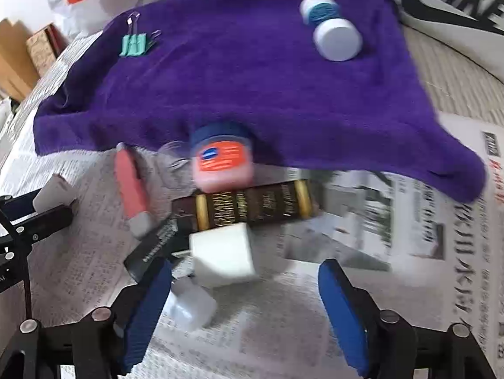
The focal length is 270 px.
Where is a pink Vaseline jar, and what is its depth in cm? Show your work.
Pixel: (221, 146)
Opposite edges: (218, 121), (225, 189)
Apparent size = √((225 − 218)² + (189 − 121)²) = 68 px
Real size ≈ 3.9 cm
Depth = focal length × real size ÷ apparent size = 270 × 3.9 ÷ 68 = 15.5 cm
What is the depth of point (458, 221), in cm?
12.4
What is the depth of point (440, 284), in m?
0.112
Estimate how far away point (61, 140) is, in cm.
21.0
